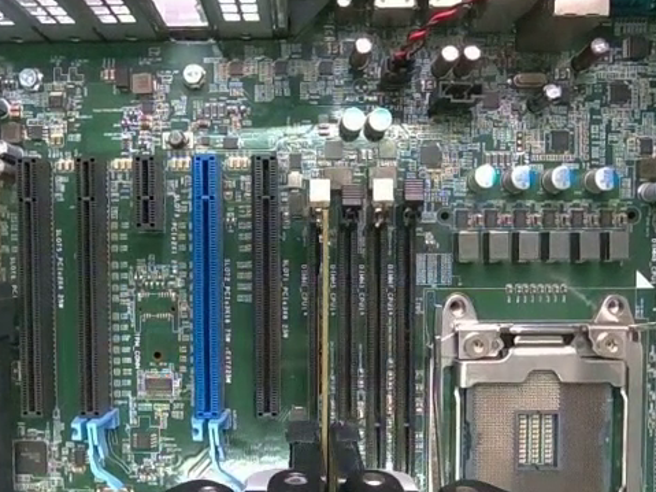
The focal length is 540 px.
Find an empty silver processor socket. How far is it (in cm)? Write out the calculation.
Pixel: (537, 431)
Opposite edges: (454, 412), (642, 416)
Apparent size = √((642 - 454)² + (416 - 412)²) = 188 px
True size ≈ 6.8 cm
Depth = focal length × true size / apparent size = 540 × 6.8 / 188 = 19.5 cm
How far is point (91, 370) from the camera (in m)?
0.192
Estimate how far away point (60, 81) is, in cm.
19.4
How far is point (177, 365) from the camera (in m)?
0.196
